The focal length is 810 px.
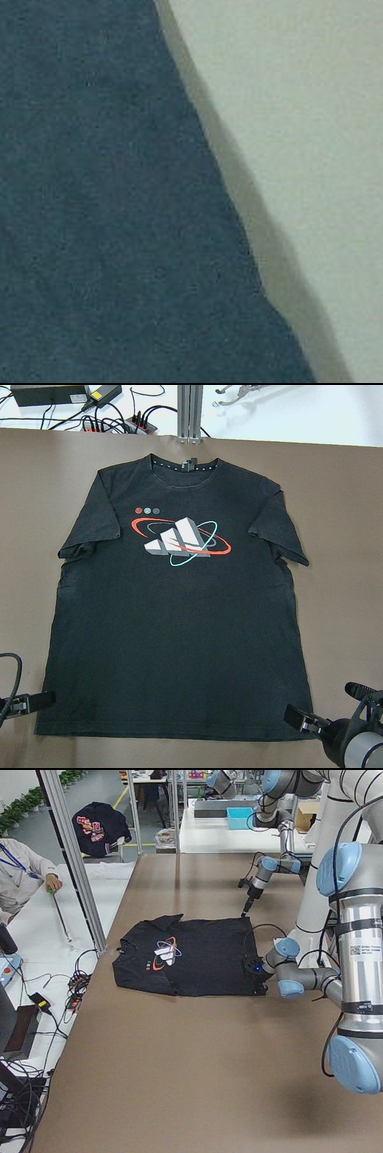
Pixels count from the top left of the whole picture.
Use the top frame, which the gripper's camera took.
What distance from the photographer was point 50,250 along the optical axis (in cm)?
22.3

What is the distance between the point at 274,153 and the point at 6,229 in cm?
7.8

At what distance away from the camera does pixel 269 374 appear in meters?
0.20

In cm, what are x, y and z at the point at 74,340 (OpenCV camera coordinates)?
(-3.1, 3.9, 21.3)

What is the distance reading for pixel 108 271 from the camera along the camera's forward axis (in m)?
0.22

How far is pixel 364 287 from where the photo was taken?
0.665 ft

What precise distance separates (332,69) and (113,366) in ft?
0.32

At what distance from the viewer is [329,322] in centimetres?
20.3

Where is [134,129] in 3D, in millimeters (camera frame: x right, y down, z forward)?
(-16, -18, 228)

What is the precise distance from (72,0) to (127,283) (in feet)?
0.30

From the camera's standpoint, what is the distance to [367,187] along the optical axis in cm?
21.0

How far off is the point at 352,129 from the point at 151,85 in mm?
57

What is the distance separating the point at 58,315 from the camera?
0.709 ft

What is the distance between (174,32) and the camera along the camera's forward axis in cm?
24.0

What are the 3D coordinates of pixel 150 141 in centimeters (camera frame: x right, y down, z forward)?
(-1.2, -1.4, 22.5)

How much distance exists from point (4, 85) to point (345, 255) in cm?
11.4

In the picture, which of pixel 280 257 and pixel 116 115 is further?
pixel 116 115

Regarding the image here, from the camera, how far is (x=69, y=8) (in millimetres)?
247

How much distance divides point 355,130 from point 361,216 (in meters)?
0.02
